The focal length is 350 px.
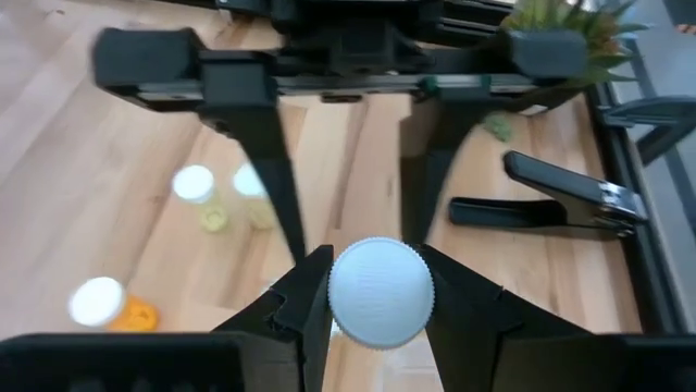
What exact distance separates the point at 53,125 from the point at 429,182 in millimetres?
358

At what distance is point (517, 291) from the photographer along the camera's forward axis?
0.892ft

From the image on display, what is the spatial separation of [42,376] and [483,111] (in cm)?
13.9

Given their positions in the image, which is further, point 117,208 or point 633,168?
point 633,168

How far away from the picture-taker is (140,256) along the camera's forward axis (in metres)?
0.268

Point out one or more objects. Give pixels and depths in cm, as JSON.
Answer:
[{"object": "black clamp", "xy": [544, 206], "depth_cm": 28.8}, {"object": "white cap", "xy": [380, 293], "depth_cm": 8.4}]

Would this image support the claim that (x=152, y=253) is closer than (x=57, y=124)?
Yes

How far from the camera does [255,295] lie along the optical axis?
259 millimetres

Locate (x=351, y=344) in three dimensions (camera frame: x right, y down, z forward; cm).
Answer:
(0.4, 10.2, 24.7)

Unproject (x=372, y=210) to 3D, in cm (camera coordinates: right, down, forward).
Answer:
(2.2, 1.0, 29.9)

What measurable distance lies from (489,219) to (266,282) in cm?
18.7

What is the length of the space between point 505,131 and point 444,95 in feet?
0.820

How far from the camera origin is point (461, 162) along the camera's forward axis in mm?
330

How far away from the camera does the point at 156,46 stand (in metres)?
0.114

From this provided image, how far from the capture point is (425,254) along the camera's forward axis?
9.8cm

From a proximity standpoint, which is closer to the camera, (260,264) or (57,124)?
(260,264)

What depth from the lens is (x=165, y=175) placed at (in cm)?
30.4

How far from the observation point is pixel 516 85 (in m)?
0.138
